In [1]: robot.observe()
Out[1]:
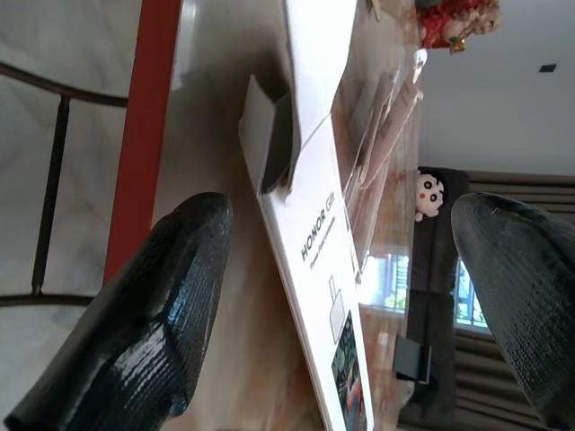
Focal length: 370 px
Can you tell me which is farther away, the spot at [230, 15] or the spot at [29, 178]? spot at [29, 178]
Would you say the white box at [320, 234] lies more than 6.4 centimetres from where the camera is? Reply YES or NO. YES
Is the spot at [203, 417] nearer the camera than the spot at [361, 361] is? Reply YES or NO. YES
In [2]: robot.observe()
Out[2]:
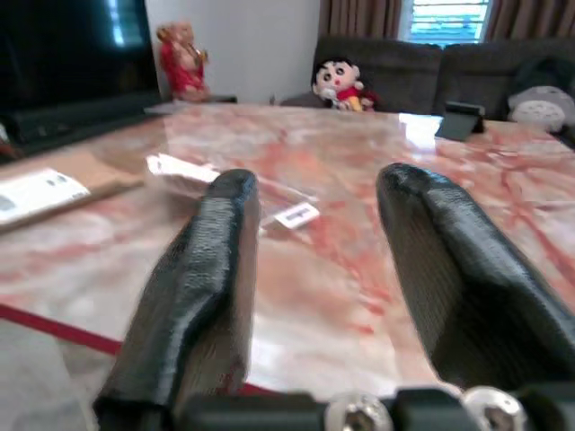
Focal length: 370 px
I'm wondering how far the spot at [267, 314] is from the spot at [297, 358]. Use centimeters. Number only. 4.6
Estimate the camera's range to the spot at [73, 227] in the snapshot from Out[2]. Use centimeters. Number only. 39.4
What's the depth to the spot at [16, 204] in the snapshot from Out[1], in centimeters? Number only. 78.5
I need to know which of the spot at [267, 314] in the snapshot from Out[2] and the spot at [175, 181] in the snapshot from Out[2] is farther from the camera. spot at [175, 181] in the snapshot from Out[2]
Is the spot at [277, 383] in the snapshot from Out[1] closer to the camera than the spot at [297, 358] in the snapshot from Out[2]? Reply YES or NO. YES
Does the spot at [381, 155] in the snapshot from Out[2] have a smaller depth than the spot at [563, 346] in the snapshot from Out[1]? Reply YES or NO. NO
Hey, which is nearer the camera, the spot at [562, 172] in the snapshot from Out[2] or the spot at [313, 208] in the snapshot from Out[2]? spot at [313, 208] in the snapshot from Out[2]
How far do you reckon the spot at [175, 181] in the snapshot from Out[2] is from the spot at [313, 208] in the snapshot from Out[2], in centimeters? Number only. 16.0
